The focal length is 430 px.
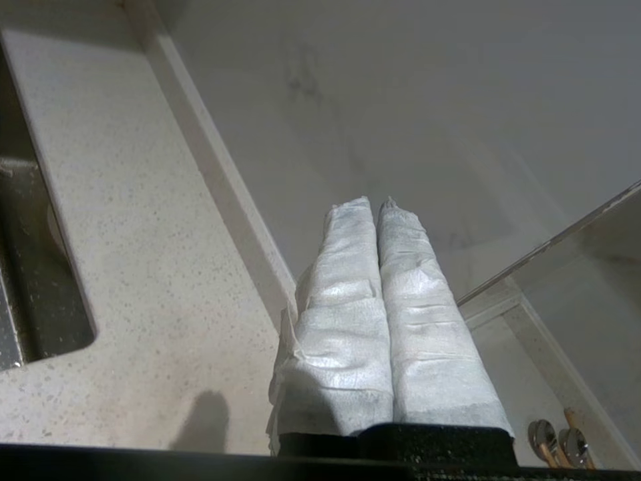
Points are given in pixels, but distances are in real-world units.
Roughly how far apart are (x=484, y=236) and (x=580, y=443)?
0.509m

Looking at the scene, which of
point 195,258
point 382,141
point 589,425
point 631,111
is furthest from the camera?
point 589,425

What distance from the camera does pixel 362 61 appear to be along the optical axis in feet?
1.179

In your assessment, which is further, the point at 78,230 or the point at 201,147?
the point at 201,147

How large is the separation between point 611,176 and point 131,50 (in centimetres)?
61.8

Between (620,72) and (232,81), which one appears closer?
(620,72)

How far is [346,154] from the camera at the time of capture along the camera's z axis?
1.254 ft

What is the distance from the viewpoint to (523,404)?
628 millimetres

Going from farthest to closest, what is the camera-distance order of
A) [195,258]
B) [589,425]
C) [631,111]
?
1. [589,425]
2. [195,258]
3. [631,111]

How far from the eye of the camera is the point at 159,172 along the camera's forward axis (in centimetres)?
52.0

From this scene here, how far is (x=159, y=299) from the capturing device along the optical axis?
1.387 feet

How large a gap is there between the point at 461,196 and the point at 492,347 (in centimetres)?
45.0

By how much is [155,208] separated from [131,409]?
0.719 ft

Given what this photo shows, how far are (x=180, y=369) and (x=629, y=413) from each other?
2.188ft

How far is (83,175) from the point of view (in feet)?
1.511

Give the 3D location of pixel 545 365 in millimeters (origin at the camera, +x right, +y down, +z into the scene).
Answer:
(365, 204, 698)

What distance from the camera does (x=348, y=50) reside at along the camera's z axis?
14.54 inches

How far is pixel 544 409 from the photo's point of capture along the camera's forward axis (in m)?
0.644

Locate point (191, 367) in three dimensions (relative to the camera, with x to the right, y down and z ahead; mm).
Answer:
(-117, 115, 399)

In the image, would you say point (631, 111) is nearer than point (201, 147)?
Yes

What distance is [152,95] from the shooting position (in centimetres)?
59.0

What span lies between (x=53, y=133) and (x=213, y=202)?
0.181 metres

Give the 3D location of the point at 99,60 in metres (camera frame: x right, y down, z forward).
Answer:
(-0.290, -0.236, 0.575)
